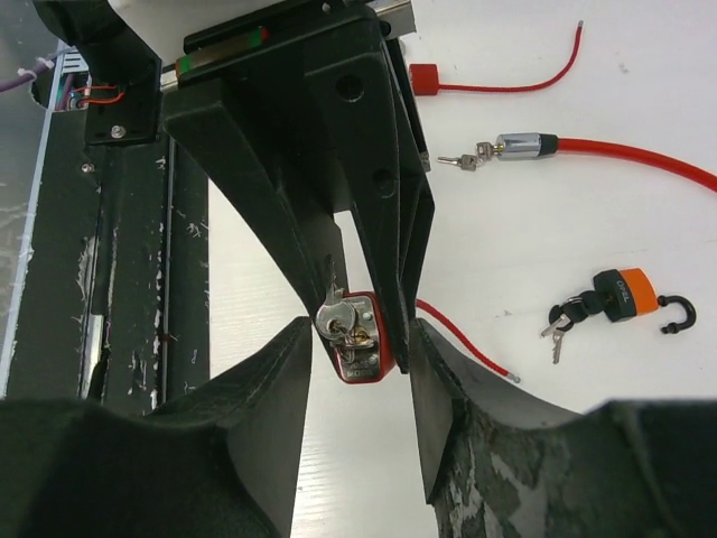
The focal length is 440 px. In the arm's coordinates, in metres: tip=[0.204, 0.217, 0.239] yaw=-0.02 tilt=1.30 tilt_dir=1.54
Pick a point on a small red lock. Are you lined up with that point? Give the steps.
Small red lock: pixel (364, 361)
Going straight down, the gripper lands at: (359, 337)
Offset right in the image ≈ 0.002 m
Offset up in the image ≈ -0.008 m
Image right, in the arm's axes = (cos(yaw), sin(yaw)) = (cos(-0.02), sin(-0.02)) = (1.000, -0.020)
Image up, in the arm's axes = (-sin(yaw), cos(yaw)) = (0.020, 1.000)
Move = offset right × image right + offset up × image up = 0.002 × (1.000, -0.020) + (-0.008) × (0.020, 1.000) = (0.002, -0.008) m
Target = tip + move = (0.204, 0.217) + (0.002, -0.008) = (0.206, 0.209) m
Distance to move = √(0.002² + (-0.008)²) = 0.008 m
Lined up (within 0.02 m)? 0.008 < 0.02, so yes
